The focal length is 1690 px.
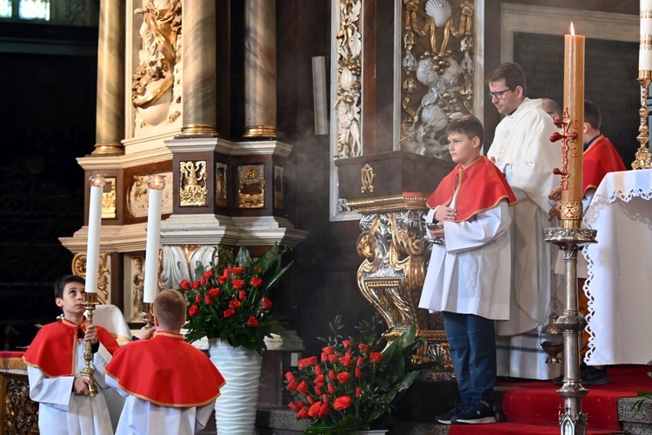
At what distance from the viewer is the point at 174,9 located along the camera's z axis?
1246 cm

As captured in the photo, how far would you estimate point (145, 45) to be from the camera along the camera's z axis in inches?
504

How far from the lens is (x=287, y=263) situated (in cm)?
1193

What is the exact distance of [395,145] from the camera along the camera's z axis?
10.9 meters

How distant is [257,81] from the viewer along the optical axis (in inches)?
470

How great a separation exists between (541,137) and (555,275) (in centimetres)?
78

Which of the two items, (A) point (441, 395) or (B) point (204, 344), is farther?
(B) point (204, 344)

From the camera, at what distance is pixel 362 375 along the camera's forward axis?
894 centimetres

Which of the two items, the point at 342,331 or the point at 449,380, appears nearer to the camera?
the point at 449,380

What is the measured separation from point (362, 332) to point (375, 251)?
51cm

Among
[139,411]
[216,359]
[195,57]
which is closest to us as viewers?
[139,411]

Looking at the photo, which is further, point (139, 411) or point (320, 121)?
point (320, 121)

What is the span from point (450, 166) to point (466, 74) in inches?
57.2

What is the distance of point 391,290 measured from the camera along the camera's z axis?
9.58 metres

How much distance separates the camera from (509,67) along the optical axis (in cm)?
935

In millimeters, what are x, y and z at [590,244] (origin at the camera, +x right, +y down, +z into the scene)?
(1229, 127, 7828)

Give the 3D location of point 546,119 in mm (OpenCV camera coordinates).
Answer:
(1237, -549, 9466)

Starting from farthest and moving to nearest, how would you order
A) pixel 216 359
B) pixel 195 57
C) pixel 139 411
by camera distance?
pixel 195 57 > pixel 216 359 > pixel 139 411

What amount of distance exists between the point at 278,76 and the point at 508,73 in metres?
3.28

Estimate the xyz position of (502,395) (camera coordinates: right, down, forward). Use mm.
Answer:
(917, 926, 8783)

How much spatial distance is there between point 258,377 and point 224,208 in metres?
2.03

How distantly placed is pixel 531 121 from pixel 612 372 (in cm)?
155

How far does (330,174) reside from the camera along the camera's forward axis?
12047mm
